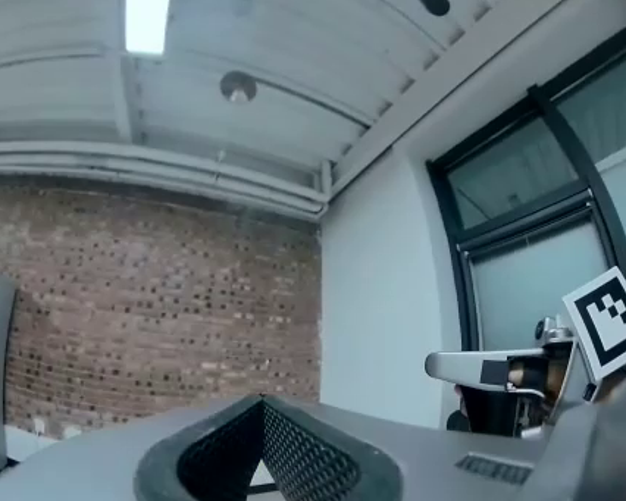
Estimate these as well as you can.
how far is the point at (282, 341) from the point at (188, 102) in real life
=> ~193 cm
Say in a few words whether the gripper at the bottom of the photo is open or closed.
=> closed, or nearly so
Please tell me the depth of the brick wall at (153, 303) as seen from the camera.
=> ~124 cm
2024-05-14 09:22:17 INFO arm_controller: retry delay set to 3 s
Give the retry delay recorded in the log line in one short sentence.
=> The retry delay was set to 3 s.
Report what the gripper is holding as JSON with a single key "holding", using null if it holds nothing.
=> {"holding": null}
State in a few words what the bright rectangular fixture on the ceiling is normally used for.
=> lighting the room
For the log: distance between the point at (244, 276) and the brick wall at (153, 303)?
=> ~72 cm
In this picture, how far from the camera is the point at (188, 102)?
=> ~127 cm
